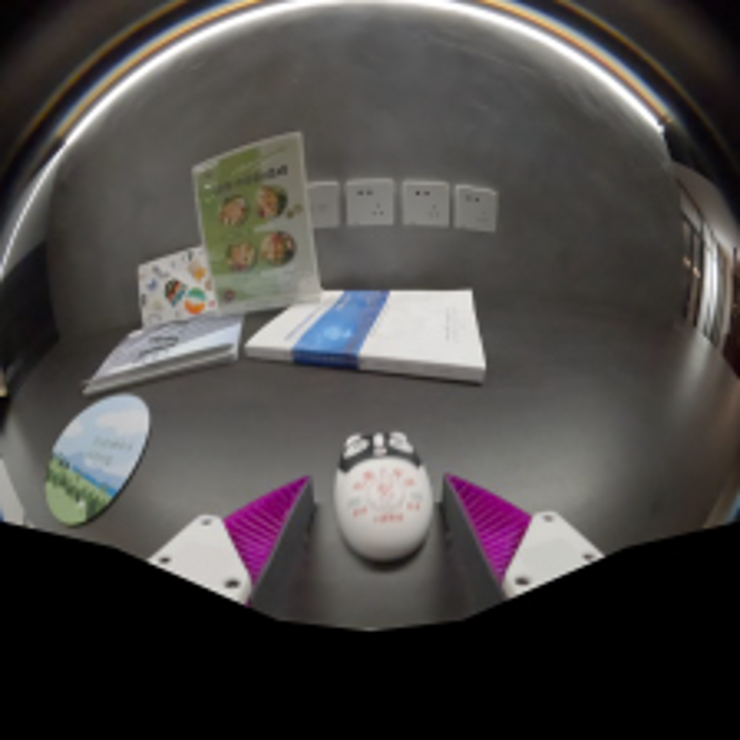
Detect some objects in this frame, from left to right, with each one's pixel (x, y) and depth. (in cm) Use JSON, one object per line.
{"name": "white patterned card", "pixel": [176, 285], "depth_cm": 49.2}
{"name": "white book", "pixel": [199, 341], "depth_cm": 39.7}
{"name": "white wall socket", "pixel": [322, 196], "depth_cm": 46.0}
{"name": "white wall socket", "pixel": [368, 199], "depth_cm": 46.7}
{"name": "white book", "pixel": [378, 332], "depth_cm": 37.0}
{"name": "white egg-shaped timer", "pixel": [381, 490], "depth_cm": 15.7}
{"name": "white wall socket", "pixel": [424, 203], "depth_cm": 47.0}
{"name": "white wall socket", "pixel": [477, 209], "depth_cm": 47.2}

